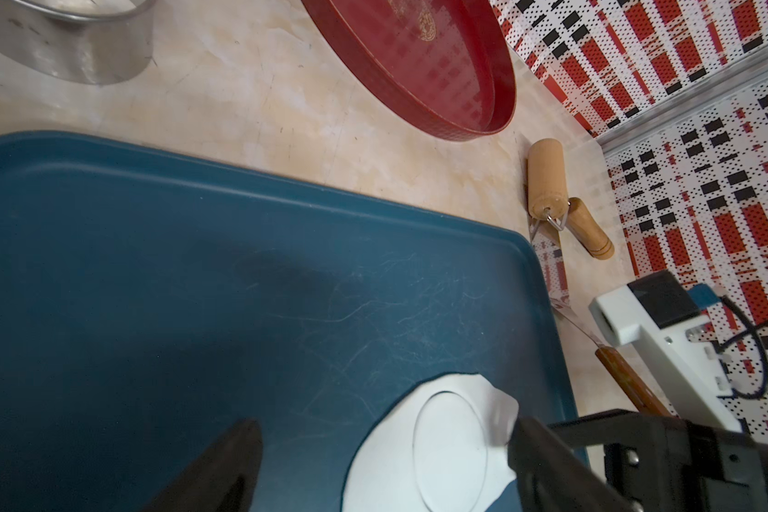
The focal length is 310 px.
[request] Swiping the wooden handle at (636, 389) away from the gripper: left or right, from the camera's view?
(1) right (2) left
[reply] 1
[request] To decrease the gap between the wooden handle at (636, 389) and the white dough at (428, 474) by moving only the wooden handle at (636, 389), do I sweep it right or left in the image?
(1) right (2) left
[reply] 2
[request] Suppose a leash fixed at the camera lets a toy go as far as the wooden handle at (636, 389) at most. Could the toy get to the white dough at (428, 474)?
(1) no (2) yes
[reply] 2
